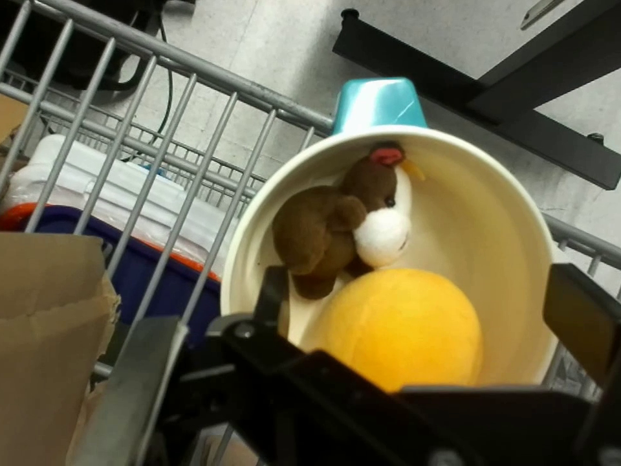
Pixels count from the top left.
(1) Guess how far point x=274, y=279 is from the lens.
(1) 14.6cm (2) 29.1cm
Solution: (1)
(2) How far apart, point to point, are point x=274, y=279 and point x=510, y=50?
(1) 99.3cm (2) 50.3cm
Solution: (1)
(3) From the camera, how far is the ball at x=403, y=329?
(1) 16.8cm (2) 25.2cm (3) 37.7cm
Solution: (1)
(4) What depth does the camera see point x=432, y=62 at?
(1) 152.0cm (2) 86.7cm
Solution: (2)
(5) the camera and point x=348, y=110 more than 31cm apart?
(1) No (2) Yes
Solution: (1)
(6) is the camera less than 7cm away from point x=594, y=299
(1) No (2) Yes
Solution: (1)
